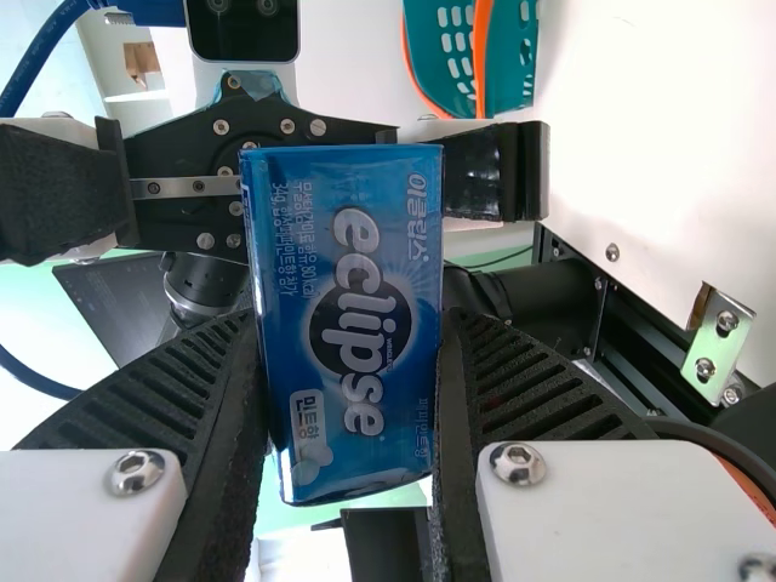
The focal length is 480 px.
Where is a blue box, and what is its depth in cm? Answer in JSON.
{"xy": [343, 218], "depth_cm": 9.0}
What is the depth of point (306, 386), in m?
0.097
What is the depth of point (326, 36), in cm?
66.1
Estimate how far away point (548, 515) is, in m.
0.056
